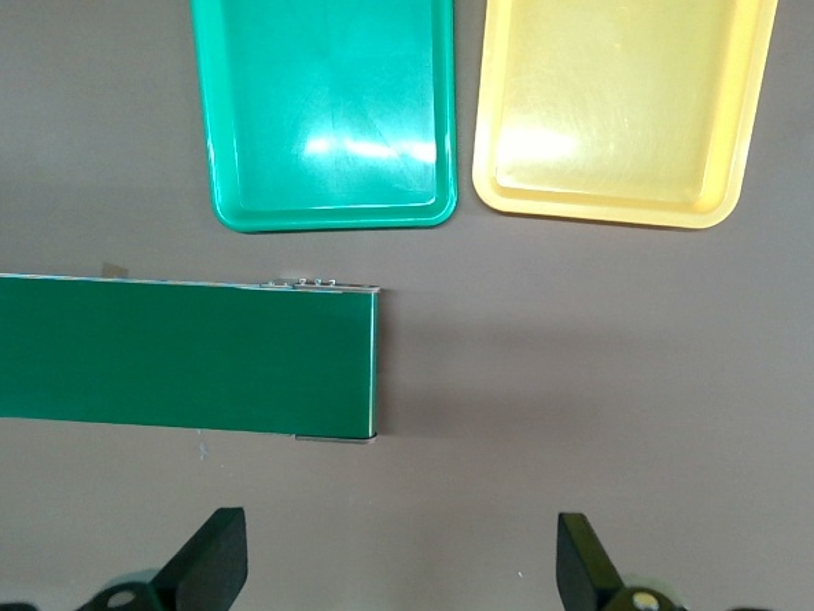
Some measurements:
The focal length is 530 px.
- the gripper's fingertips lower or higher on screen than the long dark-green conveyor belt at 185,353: Lower.
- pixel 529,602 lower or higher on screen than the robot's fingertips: Lower.
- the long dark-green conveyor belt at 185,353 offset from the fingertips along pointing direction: 37.1 centimetres.
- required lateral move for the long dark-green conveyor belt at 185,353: Left.
